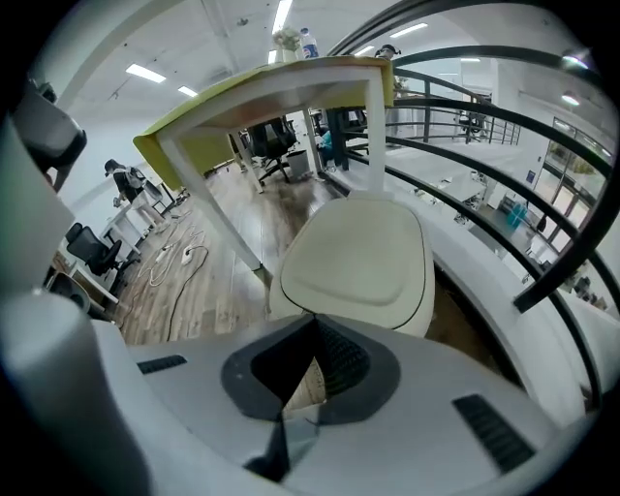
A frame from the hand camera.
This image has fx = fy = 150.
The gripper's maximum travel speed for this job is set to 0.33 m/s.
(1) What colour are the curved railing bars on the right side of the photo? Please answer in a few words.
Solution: The bars are black.
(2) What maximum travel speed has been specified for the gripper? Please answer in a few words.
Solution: 0.33 m/s.
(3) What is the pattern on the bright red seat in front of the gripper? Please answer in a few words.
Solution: The seat is plain cream, not red.
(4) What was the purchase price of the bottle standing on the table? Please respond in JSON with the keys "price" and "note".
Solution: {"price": null, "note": "The purchase price cannot be determined from the photo."}
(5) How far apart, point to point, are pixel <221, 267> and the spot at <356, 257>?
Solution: about 0.938m
